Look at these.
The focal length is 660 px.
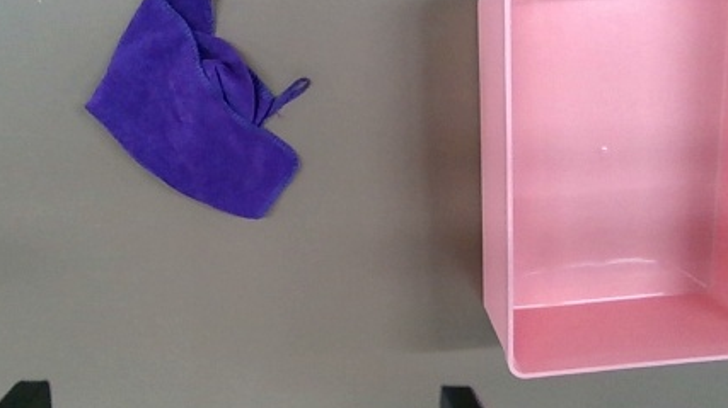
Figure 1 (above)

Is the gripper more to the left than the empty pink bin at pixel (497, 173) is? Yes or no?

yes

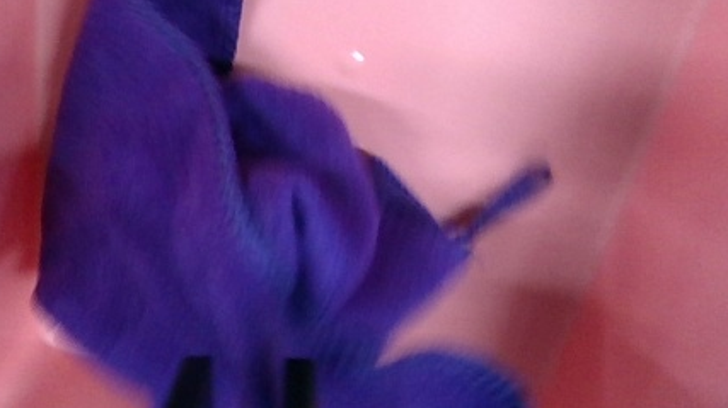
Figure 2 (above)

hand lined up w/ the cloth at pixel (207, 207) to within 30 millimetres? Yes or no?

no

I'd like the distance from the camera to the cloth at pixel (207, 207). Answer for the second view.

about 180 millimetres

